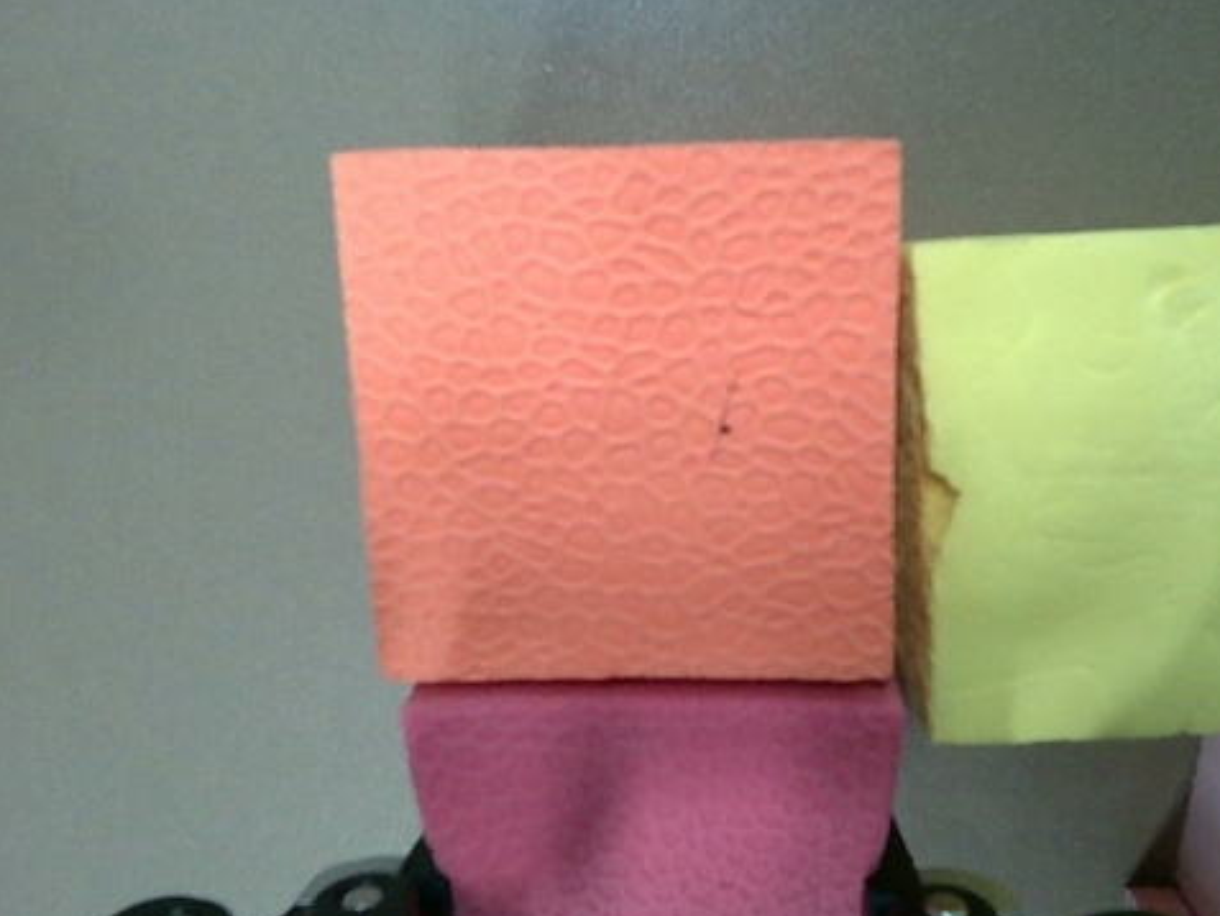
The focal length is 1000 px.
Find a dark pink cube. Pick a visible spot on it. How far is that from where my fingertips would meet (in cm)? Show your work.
Where the fingertips would meet: at (672, 846), depth ≈ 16.4 cm
Dark pink cube: at (656, 871), depth ≈ 12.0 cm
Ahead = object depth − fingertip depth = 12.0 − 16.4 = -4.4 cm
Right of the fingertips ≈ 0.1 cm
Down from the fingertips ≈ -1.4 cm
Total distance = √(ahead² + right² + down²) = √((-4.4)² + 0.1² + (-1.4)²) = 4.6 cm
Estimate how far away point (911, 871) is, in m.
0.126
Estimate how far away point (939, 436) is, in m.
0.108
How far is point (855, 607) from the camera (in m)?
0.111
